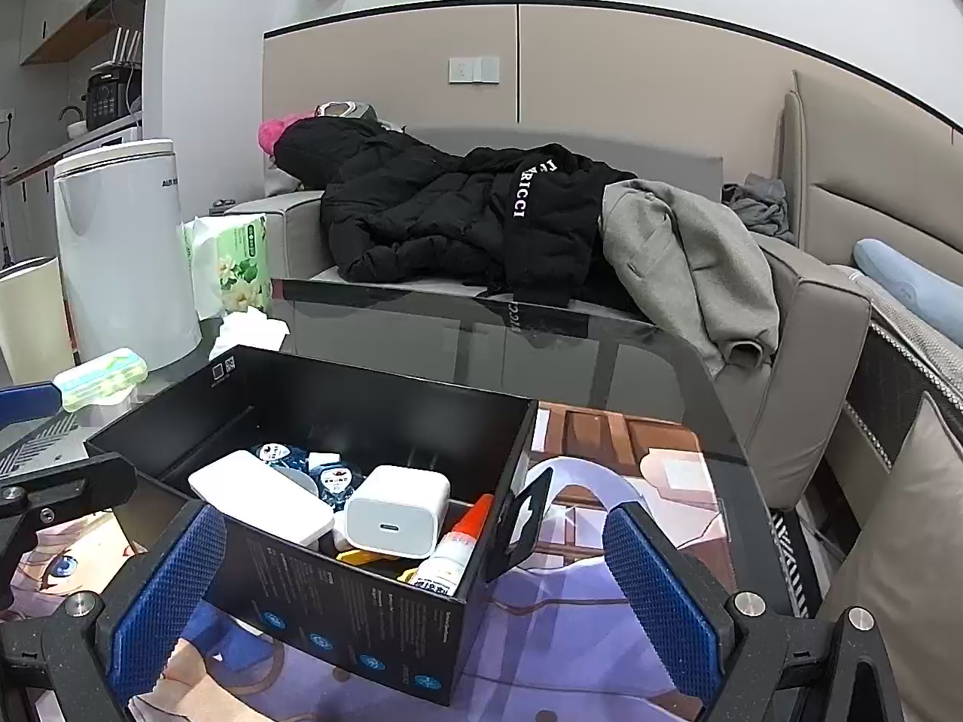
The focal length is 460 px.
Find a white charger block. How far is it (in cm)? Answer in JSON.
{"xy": [394, 513], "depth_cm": 19.6}
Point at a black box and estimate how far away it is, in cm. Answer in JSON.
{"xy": [391, 632], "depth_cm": 12.7}
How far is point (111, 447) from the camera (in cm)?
18.0
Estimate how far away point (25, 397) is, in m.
0.174
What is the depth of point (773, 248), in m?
0.723
